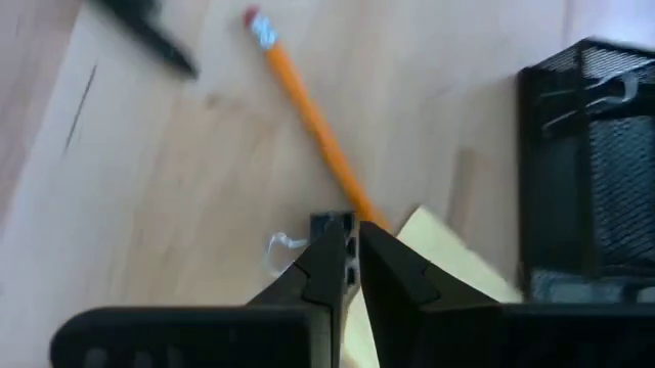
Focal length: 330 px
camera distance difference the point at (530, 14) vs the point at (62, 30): 0.06 metres
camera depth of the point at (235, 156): 0.14 metres
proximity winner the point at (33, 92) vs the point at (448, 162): the point at (33, 92)
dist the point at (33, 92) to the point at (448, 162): 0.18 metres
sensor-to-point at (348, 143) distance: 0.15 metres
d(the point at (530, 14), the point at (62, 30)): 0.23 metres
